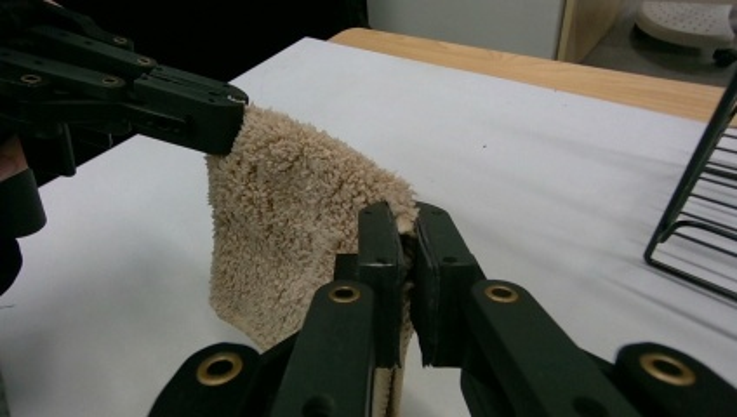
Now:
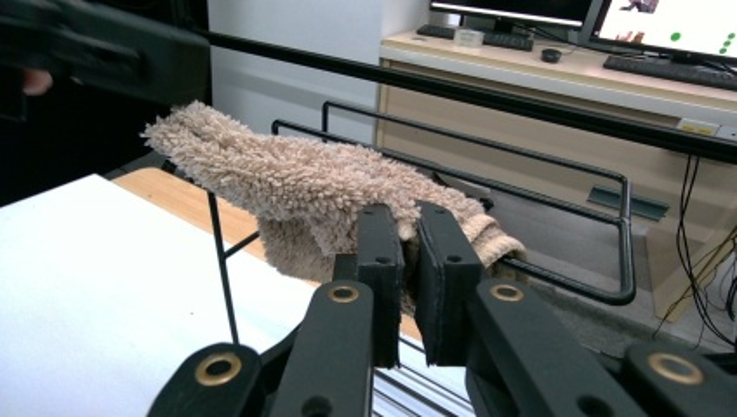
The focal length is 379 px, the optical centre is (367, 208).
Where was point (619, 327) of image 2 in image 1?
out of view
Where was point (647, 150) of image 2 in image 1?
out of view
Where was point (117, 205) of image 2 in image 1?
[342, 59]
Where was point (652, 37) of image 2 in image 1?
out of view
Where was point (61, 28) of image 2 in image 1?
moved
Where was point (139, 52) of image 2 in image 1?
moved
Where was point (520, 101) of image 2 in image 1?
out of view
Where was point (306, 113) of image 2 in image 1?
out of view
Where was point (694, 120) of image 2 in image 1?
out of view
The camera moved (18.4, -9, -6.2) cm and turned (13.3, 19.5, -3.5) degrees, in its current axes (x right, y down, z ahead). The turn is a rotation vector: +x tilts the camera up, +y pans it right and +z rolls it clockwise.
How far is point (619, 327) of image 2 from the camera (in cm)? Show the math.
Match in image 1: out of view, so can't triangulate
Estimated depth: about 125.3 cm
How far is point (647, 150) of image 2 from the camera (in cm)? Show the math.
Match in image 1: out of view, so can't triangulate
Estimated depth: about 111.2 cm
